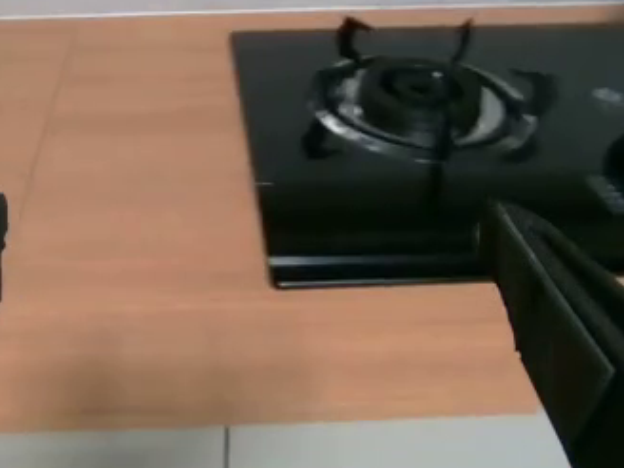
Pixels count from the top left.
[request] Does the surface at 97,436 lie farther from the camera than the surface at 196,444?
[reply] no
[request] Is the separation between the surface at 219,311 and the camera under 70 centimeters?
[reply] yes
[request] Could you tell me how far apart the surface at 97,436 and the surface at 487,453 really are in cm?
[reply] roughly 23.4 centimeters
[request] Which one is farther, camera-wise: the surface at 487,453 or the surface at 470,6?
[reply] the surface at 470,6
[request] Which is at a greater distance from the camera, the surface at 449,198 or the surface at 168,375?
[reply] the surface at 449,198
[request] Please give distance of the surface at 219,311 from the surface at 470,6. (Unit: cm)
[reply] roughly 64.1 centimeters
